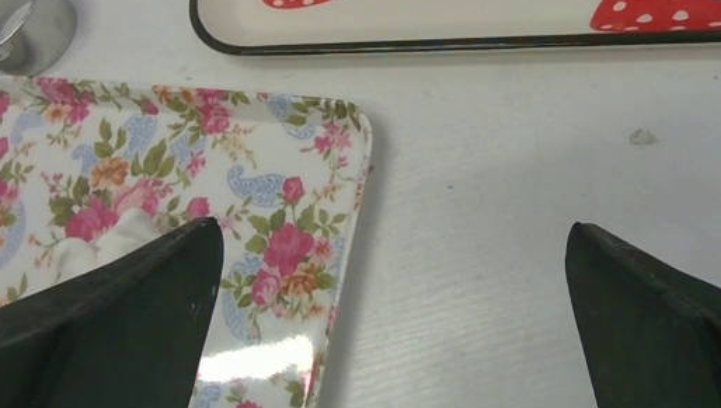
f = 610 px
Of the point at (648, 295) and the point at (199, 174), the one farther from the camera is the point at (199, 174).
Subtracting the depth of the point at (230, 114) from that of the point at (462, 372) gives -7.5 centimetres.
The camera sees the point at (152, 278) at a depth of 11.1 centimetres.
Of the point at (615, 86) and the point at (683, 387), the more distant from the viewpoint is the point at (615, 86).
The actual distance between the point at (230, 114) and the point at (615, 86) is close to 20.5 centimetres.
